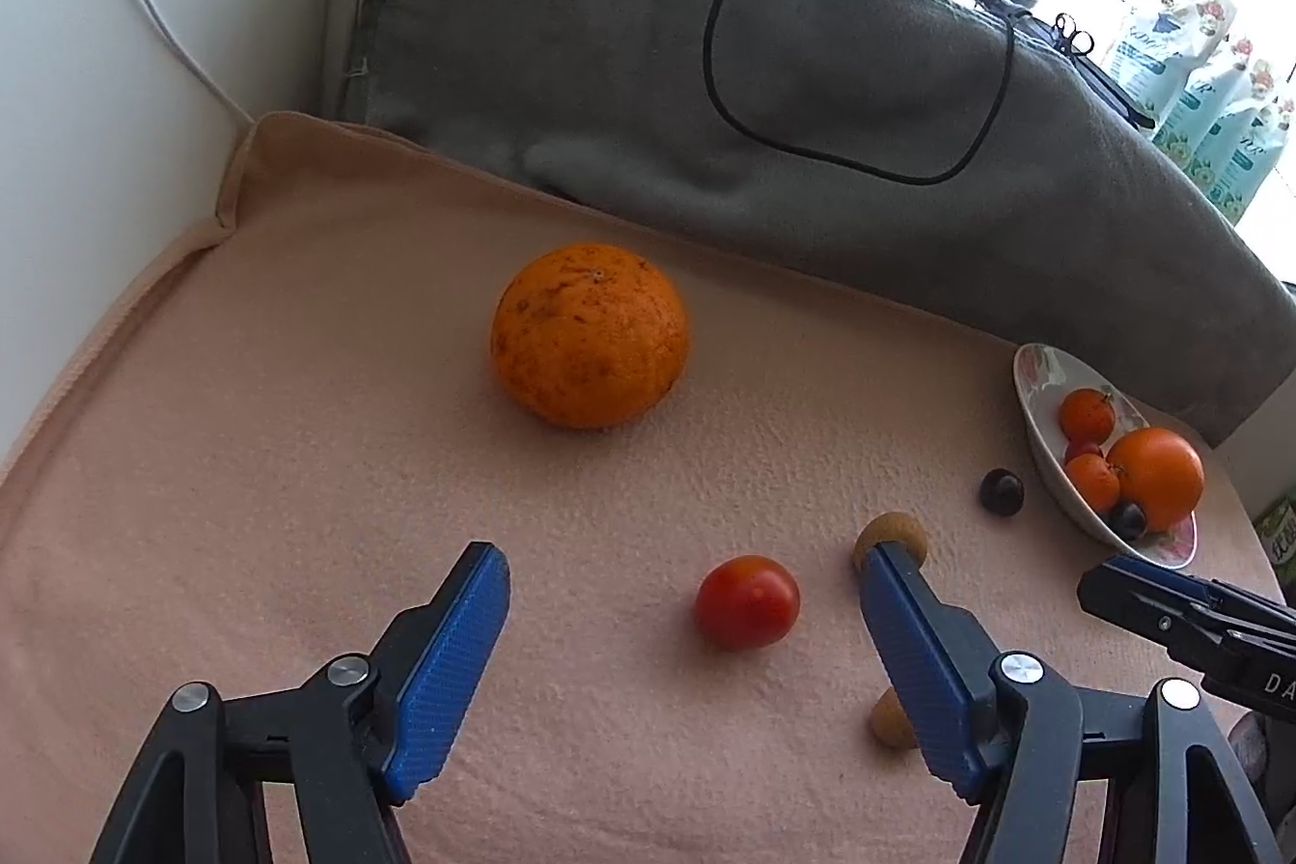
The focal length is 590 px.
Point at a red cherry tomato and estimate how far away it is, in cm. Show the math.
Location: (747, 599)
Endpoints: (695, 602), (799, 602)
Size in the image = 799 - 695 = 104 px
True size ≈ 3.1 cm
Depth = focal length · true size / size in the image = 590 · 3.1 / 104 = 17.6 cm
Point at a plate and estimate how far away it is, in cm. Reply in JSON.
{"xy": [1047, 373], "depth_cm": 34.7}
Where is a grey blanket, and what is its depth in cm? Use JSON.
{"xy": [533, 7], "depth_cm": 24.1}
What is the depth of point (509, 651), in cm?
15.0
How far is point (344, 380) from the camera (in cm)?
19.2
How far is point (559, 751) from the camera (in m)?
0.134
